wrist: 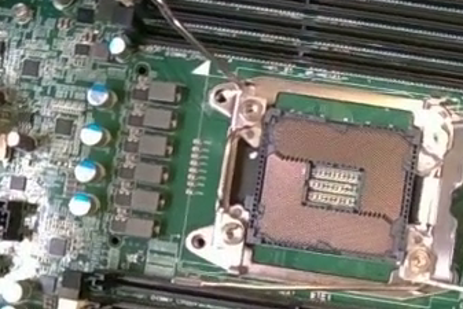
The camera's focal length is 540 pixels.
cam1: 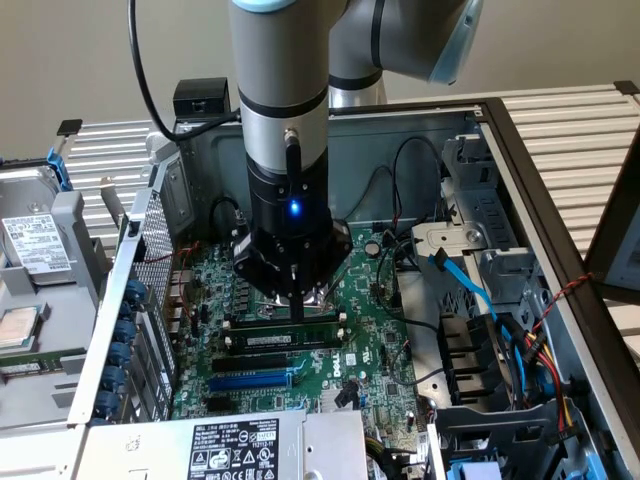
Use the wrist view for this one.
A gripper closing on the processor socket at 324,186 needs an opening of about 5.7 centimetres.
